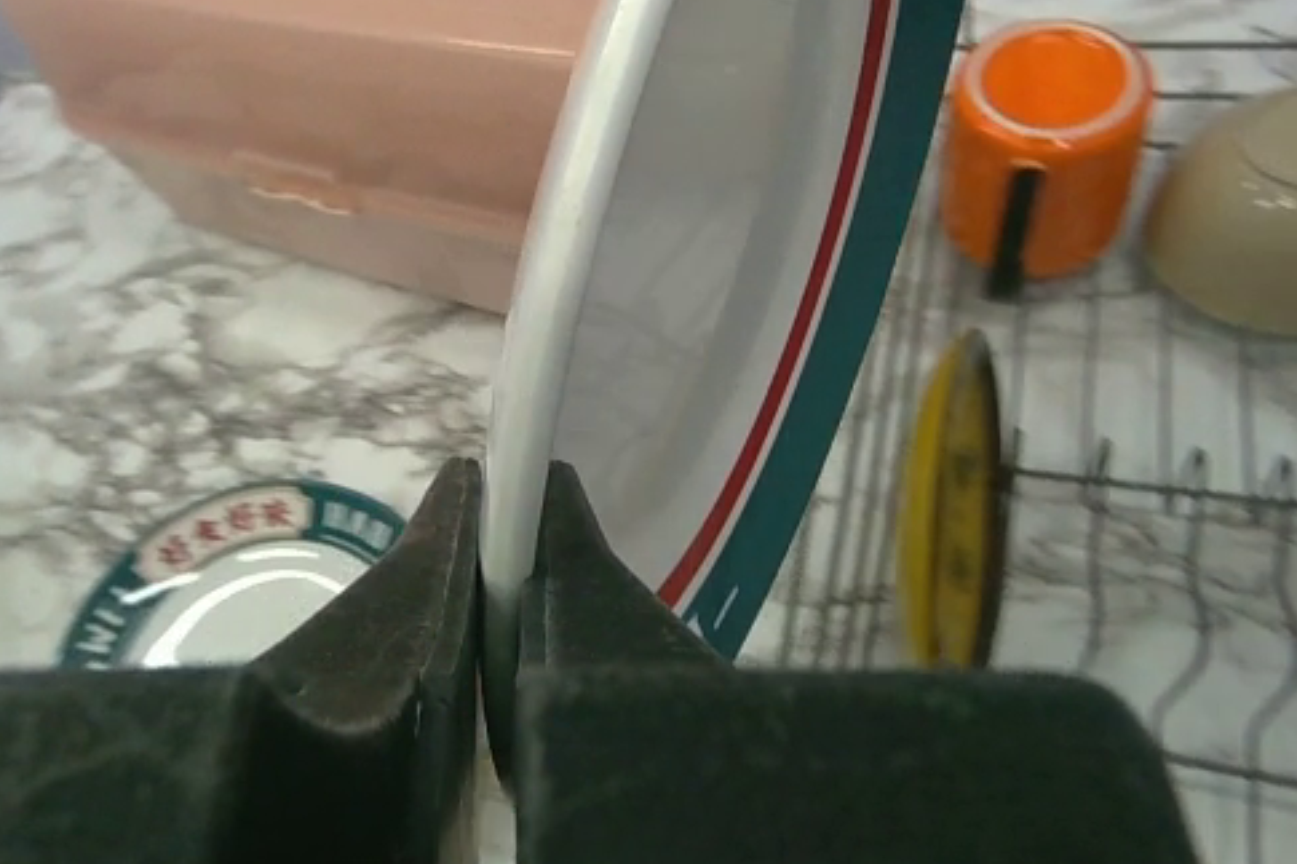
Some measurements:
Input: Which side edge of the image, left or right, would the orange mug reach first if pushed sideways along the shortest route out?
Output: right
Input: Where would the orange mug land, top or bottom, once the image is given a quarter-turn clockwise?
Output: bottom
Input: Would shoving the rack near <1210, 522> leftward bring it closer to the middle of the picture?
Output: yes
